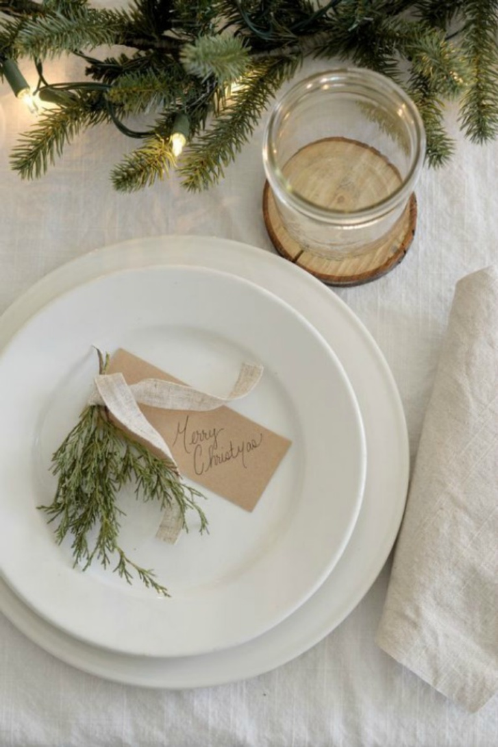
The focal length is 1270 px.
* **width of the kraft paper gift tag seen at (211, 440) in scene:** 4.7 cm
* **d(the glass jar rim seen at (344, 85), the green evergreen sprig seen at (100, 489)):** 26.3 cm
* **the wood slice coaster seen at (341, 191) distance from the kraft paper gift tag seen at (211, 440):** 16.4 cm
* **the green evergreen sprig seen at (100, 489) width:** 8.0 cm
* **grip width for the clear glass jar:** 8.9 cm
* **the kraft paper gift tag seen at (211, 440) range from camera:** 73.1 cm
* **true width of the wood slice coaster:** 8.8 cm
